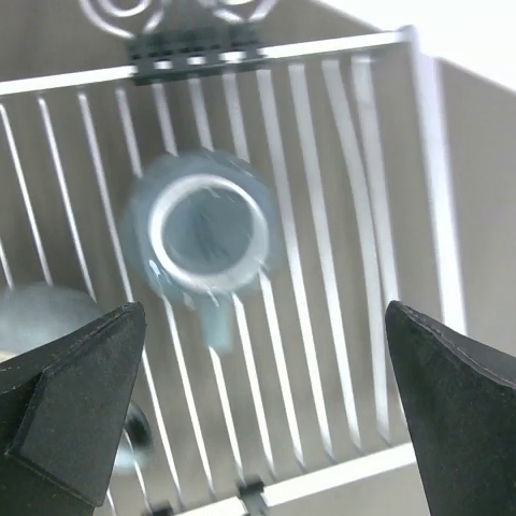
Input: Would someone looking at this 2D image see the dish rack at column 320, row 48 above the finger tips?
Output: yes
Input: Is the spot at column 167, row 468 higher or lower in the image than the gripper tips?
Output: lower
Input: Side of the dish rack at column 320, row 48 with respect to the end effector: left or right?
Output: right
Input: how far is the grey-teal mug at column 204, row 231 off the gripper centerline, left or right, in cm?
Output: 2.5 centimetres to the left
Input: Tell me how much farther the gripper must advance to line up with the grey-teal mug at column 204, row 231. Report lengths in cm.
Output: about 4.3 centimetres
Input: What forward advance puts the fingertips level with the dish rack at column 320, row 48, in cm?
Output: about 19.5 centimetres
